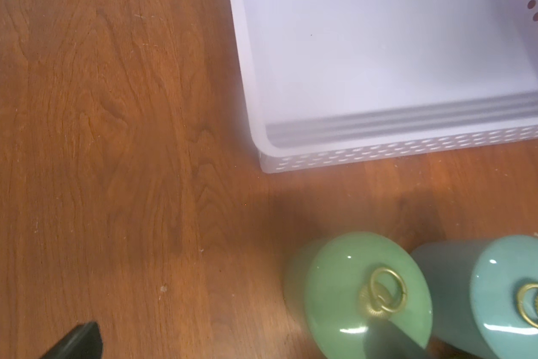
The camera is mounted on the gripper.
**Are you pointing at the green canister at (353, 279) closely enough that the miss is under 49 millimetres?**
No.

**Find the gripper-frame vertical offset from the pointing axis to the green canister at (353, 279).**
Down: 45 millimetres.

